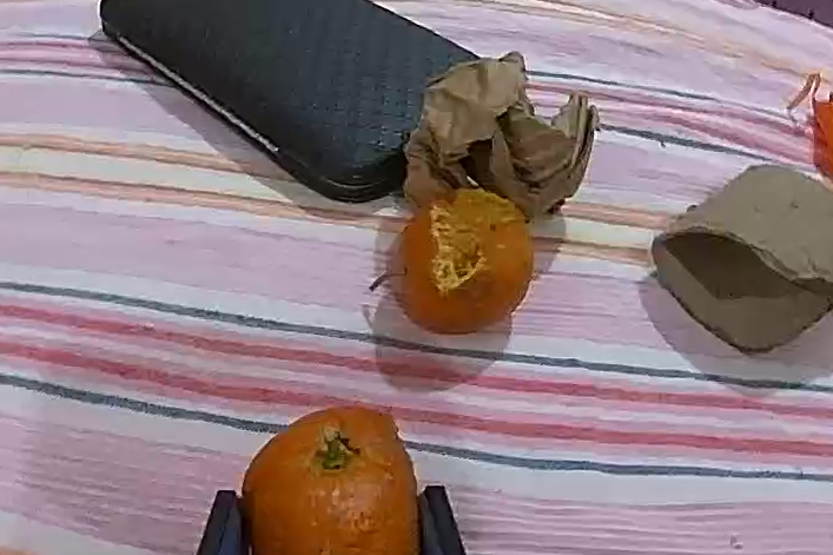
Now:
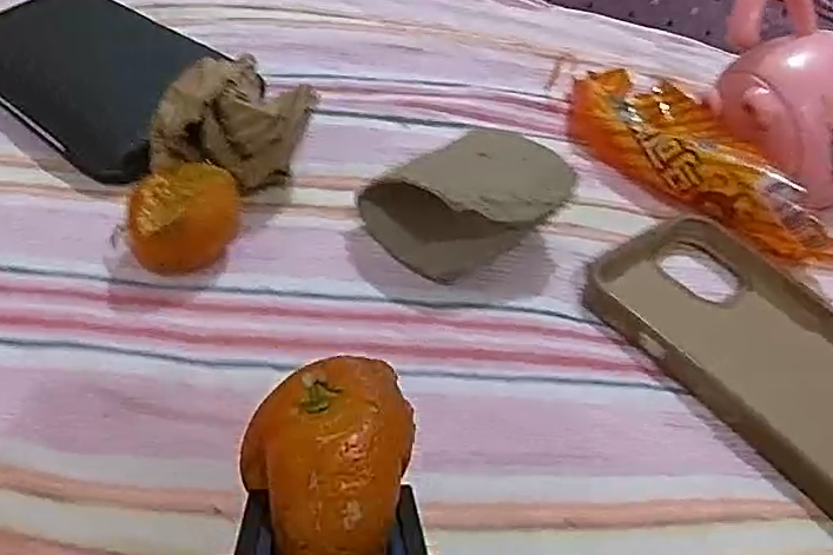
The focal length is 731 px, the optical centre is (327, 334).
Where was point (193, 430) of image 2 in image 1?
[510, 554]
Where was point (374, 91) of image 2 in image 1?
[621, 99]
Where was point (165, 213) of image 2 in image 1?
[463, 263]
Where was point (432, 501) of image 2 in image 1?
out of view
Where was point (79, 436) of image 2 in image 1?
out of view
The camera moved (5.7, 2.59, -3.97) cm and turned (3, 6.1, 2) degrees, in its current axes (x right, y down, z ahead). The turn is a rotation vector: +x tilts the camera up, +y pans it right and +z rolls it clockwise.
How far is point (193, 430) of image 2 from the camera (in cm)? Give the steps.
Same point in image 1: (510, 554)
Lens distortion: too large to triangulate
Depth ~ 17.2 cm
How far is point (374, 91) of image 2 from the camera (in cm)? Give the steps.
Same point in image 1: (621, 99)
Lens distortion: too large to triangulate
Depth ~ 29.3 cm
